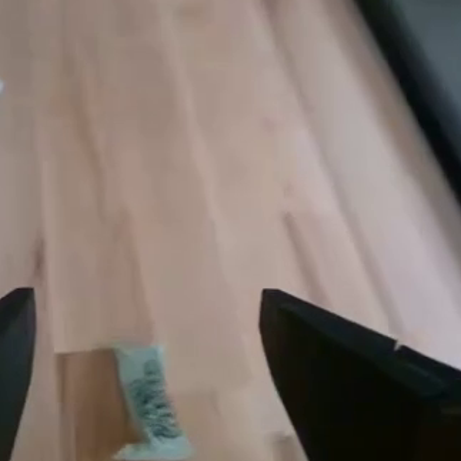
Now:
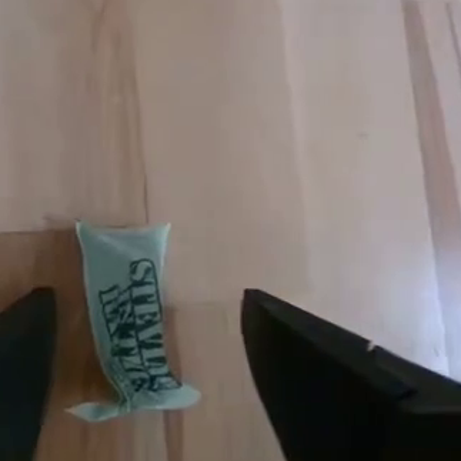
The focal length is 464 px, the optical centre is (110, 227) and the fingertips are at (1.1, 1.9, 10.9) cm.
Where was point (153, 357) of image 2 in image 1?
[164, 414]
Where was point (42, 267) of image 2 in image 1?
[94, 374]
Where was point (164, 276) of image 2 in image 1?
[165, 375]
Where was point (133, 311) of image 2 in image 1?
[148, 388]
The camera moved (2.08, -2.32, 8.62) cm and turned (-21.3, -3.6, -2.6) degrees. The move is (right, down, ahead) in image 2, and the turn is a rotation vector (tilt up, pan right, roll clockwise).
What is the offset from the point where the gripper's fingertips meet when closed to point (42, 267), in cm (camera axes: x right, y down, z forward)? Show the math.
Match in image 1: (94, 374)
Lens distortion: small
Corrected for the turn = (94, 374) rotated by (21.3, 3.6, 2.6) degrees = (121, 197)
Disparity in x = 121 − 42 = 79 px
Pixels from centre = 121 − 110 = 11 px
Depth = (focal length × move right − pixels from centre × move ahead) / disparity = (464 × 2.08 − 11 × 8.62) / 79 = (965.12 − 94.82) / 79 = 870.3 / 79 = 11.0 cm
Right of the camera = (x − centre x) × depth / focal length = (42 − 110) × 11.0 / 464 = -1.6 cm
Down from the camera = (y − centre y) × depth / focal length = (267 − 227) × 11.0 / 464 = 0.9 cm
Offset = (right, down, depth) − fingertips = (-1.6, 0.9, 11.0) − (1.1, 1.9, 10.9) = (-2.7, -1.0, 0.1) cm
Between the fingers? maybe
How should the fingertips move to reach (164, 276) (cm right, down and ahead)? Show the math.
Match in image 1: (165, 375)
Lens distortion: small
Corrected for the turn = (165, 375) rotated by (21.3, 3.6, 2.6) degrees = (189, 201)
Disparity in y = 201 − 276 = -75 px
Pixels from centre = 201 − 227 = -26 px
Depth = (focal length × move down − pixels from centre × move ahead) / disparity = (464 × (-2.32) − (-26) × 8.62) / (-75) = (-1076.48 − (-224.12)) / (-75) = -852.36 / (-75) = 11.4 cm
Right of the camera = (x − centre x) × depth / focal length = (164 − 110) × 11.4 / 464 = 1.3 cm
Down from the camera = (y − centre y) × depth / focal length = (276 − 227) × 11.4 / 464 = 1.2 cm
Offset = (right, down, depth) − fingertips = (1.3, 1.2, 11.4) − (1.1, 1.9, 10.9) = (0.2, -0.7, 0.5) cm
Between the fingers? maybe
